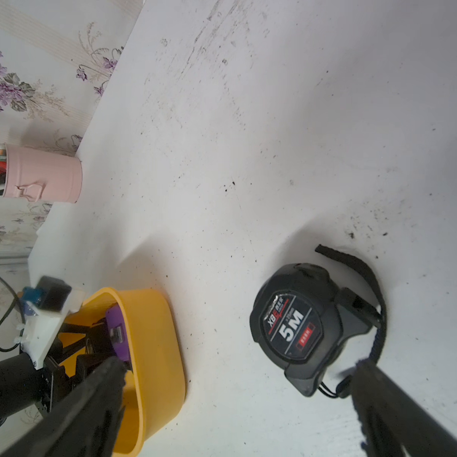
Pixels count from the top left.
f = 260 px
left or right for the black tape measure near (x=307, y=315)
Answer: right
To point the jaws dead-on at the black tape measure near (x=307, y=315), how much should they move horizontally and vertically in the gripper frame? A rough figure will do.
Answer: 5 cm to the right and 3 cm down
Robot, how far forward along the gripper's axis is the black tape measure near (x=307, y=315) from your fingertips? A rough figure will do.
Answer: 6 cm
